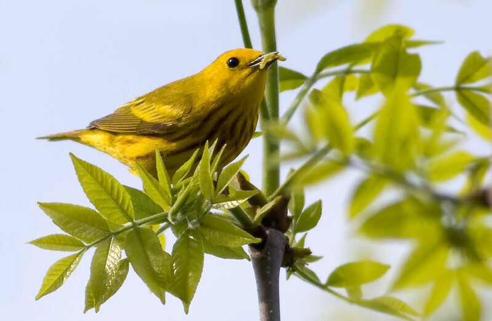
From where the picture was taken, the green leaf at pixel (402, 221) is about 44.1 cm away.
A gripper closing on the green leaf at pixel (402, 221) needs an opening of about 1.7 cm.
